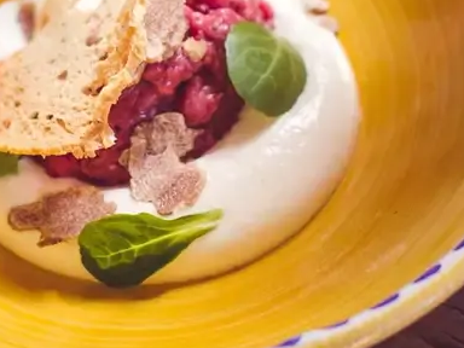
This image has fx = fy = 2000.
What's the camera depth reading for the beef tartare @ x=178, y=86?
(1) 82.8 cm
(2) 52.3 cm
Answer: (2)
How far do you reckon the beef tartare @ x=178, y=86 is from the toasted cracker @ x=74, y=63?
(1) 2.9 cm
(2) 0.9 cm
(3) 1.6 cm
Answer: (1)
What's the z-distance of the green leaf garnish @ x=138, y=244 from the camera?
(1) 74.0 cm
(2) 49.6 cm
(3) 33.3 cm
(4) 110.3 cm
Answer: (2)
